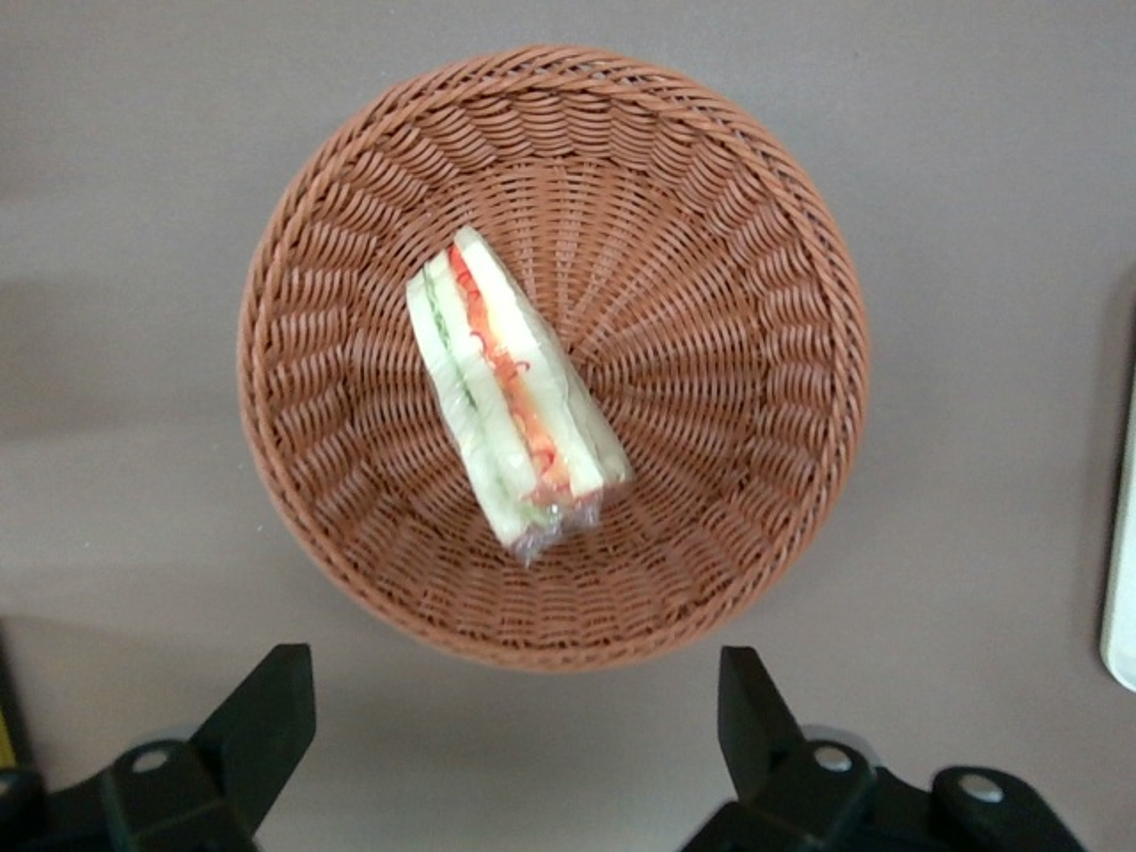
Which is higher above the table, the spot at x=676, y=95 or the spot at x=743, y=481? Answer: the spot at x=676, y=95
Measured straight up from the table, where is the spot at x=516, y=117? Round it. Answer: 4 cm
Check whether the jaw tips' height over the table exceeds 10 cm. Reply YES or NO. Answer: YES
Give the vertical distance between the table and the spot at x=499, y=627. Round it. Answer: 4 cm
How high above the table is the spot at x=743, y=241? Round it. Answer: 2 cm
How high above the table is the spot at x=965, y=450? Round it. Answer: 0 cm
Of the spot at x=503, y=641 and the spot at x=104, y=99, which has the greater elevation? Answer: the spot at x=503, y=641
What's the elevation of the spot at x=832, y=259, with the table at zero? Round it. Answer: 6 cm
